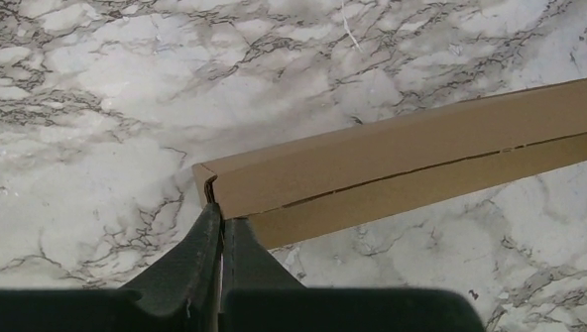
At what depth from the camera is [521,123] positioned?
0.17 metres

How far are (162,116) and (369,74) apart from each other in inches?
5.71

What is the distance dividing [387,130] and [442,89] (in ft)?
0.58

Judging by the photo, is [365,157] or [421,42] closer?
[365,157]

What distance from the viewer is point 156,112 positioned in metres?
0.27

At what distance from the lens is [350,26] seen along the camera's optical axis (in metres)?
0.30

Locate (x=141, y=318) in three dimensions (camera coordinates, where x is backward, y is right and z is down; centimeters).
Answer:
(-4.0, -1.5, 1.5)

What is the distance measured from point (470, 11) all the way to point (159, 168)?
0.25m

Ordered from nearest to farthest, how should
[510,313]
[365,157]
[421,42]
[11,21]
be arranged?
[365,157], [11,21], [421,42], [510,313]

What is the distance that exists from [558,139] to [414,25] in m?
0.16

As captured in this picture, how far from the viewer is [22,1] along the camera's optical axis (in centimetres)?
24.2

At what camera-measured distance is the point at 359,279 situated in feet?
1.03

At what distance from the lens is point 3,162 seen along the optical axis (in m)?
0.25

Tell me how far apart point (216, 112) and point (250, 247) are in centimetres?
18.9

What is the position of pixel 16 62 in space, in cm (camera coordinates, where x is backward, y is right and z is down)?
(-24.4, -17.0, -6.3)

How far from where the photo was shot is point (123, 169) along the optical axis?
0.871 ft

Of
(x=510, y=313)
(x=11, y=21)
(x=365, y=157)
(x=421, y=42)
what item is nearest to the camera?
(x=365, y=157)

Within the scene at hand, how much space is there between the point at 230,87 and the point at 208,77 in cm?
1.6

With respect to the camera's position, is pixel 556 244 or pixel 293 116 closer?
pixel 293 116

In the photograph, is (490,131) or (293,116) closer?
(490,131)

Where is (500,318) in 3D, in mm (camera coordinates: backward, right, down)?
(-348, 157, 117)

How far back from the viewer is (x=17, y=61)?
244 millimetres

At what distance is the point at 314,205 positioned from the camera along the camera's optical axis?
0.508 ft
